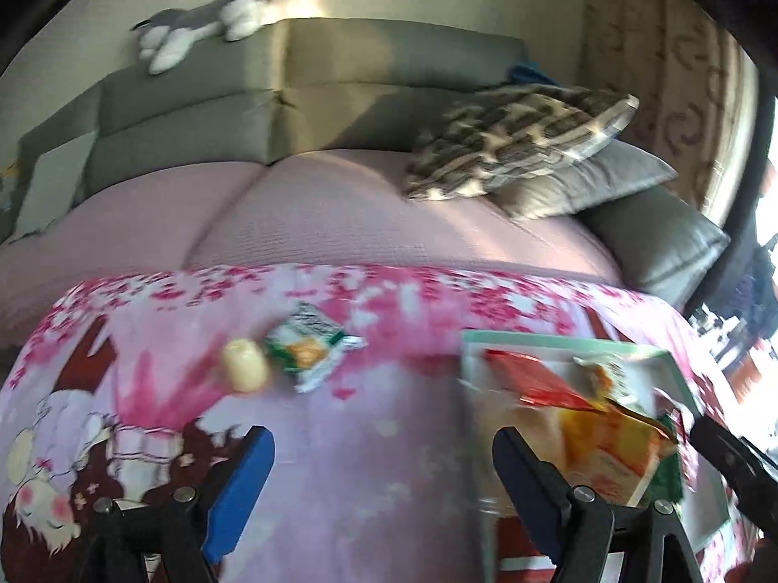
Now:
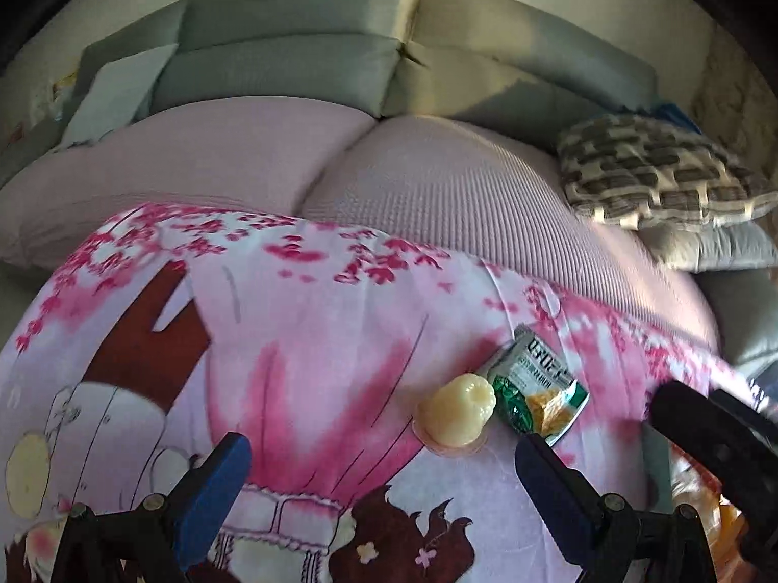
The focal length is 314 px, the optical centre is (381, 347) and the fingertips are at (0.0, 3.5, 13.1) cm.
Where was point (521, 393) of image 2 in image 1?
[284, 344]
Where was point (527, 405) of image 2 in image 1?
[288, 352]
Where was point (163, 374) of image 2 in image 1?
[92, 377]
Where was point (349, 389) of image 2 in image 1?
[187, 366]
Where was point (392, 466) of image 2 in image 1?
[204, 406]
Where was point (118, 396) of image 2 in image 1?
[70, 394]
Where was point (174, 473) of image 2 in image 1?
[95, 428]
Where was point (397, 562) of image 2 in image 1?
[201, 465]
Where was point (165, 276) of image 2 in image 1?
[95, 325]
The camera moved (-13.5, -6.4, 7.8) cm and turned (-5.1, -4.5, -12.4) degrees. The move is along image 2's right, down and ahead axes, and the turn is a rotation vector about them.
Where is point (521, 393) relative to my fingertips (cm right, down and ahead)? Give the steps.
Match in image 1: (284, 344)
Lens distortion: too large to triangulate
Depth by eye ≈ 16.5 cm
Right of the camera ≈ 8.0 cm
Down from the camera ≈ 2.6 cm
From the fingertips = (right, down, depth) - fingertips = (8.0, 2.6, 16.5) - (0.0, 3.5, 13.1) = (8.0, -0.9, 3.4) cm
Would closing now pinch that exact spot? no
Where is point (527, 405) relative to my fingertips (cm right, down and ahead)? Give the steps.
Match in image 1: (288, 352)
Lens distortion: too large to triangulate
Depth by eye ≈ 16.4 cm
Right of the camera ≈ 8.4 cm
Down from the camera ≈ 3.4 cm
From the fingertips = (right, down, depth) - fingertips = (8.4, 3.4, 16.4) - (0.0, 3.5, 13.1) = (8.4, -0.1, 3.3) cm
Would closing now pinch that exact spot? no
